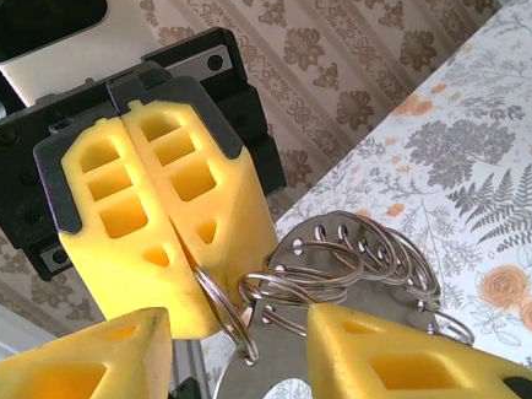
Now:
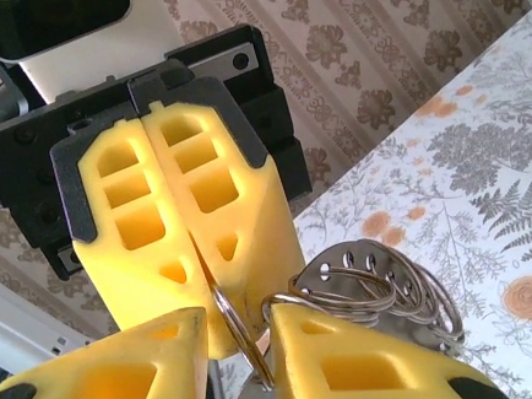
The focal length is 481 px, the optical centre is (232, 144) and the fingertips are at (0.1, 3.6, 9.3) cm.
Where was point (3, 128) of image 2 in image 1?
out of view
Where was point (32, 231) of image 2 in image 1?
[15, 232]
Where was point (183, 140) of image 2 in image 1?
[162, 135]
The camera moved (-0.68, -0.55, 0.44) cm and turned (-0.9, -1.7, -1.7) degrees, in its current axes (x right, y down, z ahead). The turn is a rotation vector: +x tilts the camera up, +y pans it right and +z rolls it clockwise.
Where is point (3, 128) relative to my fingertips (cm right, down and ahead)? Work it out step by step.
In image 1: out of view, so can't triangulate
Depth by eye ~ 14.5 cm
Right of the camera = (x - centre x) * depth / focal length = (3 - 232) * 14.5 / 481 = -6.9 cm
Down from the camera = (y - centre y) * depth / focal length = (128 - 144) * 14.5 / 481 = -0.5 cm
Offset = (right, down, depth) - fingertips = (-6.9, -0.5, 14.5) - (0.1, 3.6, 9.3) = (-7.0, -4.1, 5.2) cm
Would closing now pinch that exact spot? no
